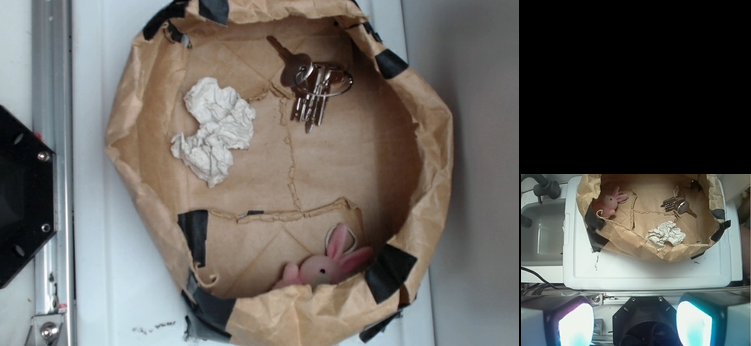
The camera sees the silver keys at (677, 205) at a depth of 28.2 cm.
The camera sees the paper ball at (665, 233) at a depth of 26.1 cm.
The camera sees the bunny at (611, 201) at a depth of 26.3 cm.
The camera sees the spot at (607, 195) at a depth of 26.7 cm.
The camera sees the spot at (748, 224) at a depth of 27.9 cm.
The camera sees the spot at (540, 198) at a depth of 31.2 cm.
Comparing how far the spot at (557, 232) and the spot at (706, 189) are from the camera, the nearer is the spot at (706, 189).
